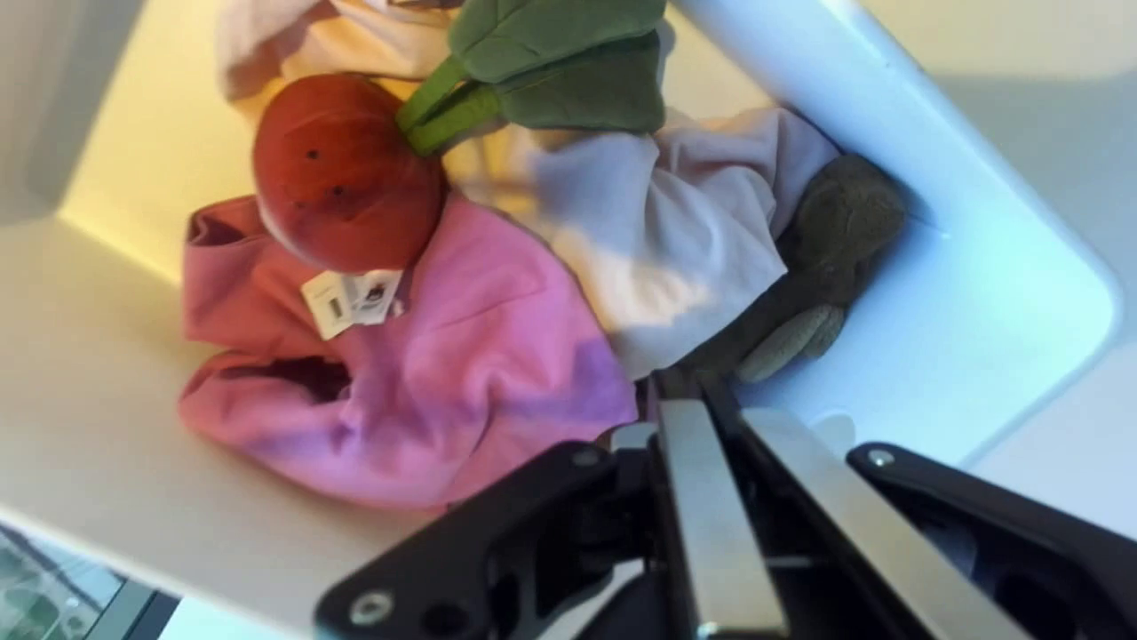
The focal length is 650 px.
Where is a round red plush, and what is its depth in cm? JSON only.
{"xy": [346, 179], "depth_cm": 24.3}
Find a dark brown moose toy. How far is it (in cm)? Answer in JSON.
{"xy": [844, 213], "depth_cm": 28.0}
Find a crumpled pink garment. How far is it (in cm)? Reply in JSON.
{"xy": [497, 356], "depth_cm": 27.0}
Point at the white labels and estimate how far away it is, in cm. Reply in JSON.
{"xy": [351, 303], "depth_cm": 30.1}
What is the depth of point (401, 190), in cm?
25.8
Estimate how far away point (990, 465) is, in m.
0.437
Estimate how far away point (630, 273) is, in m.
0.264
